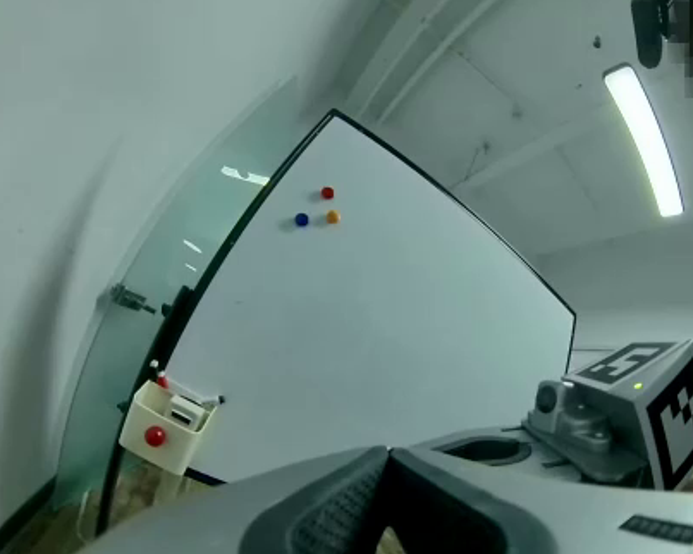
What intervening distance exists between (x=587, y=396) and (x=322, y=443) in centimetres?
48.6

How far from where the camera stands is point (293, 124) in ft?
5.209

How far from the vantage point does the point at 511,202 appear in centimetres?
269.8

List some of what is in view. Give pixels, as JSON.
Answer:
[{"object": "ceiling strip lamp", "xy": [645, 140]}]

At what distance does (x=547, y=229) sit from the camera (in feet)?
8.946

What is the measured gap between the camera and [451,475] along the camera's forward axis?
6.4cm

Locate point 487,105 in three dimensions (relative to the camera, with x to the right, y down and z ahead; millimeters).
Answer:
(1169, -1567, 1932)

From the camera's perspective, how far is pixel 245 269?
19.70 inches

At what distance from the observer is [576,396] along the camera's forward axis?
103mm

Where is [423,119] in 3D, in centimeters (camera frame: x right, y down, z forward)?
(71.7, -159.9, 238.3)

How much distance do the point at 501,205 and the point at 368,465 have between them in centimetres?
345.1

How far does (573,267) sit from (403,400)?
3.577 meters

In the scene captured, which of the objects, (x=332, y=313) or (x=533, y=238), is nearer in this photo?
(x=332, y=313)

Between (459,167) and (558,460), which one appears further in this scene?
(459,167)

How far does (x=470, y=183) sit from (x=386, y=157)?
238.4cm

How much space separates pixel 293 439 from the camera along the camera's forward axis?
443mm

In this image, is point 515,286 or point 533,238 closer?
point 515,286

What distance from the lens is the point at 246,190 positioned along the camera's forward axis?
1.347 meters
